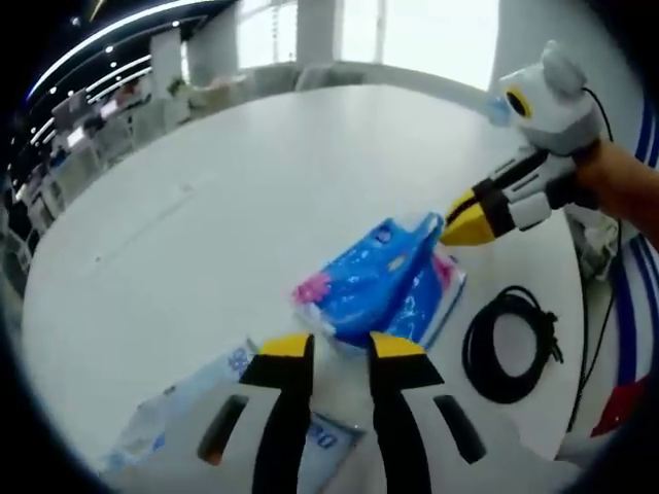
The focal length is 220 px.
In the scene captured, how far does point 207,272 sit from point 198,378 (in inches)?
4.15

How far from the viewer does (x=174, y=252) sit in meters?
0.197

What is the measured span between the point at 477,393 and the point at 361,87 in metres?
1.427

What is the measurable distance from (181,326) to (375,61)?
252.6cm

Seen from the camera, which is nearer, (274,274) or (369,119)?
(274,274)

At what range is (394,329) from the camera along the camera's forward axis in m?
0.147

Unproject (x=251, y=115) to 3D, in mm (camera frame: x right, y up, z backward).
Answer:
(-275, 402, -574)

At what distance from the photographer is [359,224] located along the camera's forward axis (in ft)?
0.767

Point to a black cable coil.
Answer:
[512, 343]

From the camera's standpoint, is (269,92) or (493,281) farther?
(269,92)

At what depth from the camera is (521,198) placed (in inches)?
4.43

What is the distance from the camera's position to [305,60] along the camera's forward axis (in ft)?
6.663

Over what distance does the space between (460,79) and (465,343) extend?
212.9 cm

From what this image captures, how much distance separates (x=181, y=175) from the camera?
31.7cm

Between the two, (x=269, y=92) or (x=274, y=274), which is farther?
(x=269, y=92)

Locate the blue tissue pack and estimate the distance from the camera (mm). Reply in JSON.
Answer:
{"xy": [383, 283], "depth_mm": 153}

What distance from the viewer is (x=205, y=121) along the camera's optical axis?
1.939 feet

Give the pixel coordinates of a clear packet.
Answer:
(196,407)

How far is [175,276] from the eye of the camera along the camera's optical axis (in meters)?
0.176

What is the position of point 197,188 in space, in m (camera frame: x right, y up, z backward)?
(-0.220, 0.082, -0.282)
